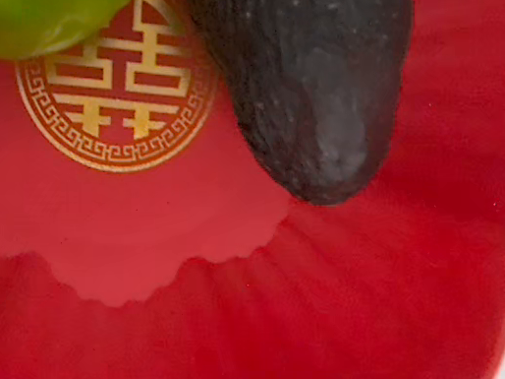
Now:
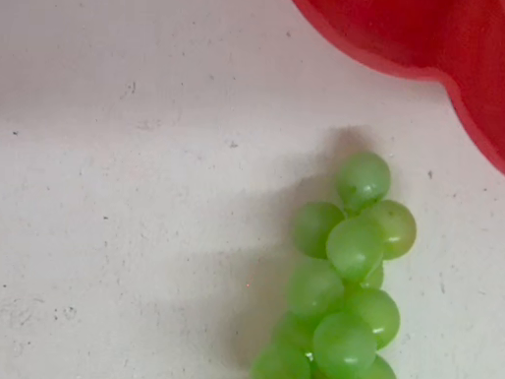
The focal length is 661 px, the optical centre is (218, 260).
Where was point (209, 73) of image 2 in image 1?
out of view
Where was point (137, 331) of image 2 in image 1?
out of view
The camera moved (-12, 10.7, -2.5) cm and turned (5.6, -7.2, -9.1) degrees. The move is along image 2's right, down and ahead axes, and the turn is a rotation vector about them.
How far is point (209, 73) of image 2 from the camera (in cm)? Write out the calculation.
Match in image 1: out of view, so can't triangulate
Depth by eye ~ 22.9 cm
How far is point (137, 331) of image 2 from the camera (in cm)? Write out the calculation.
Match in image 1: out of view, so can't triangulate
Depth by eye ~ 23.4 cm
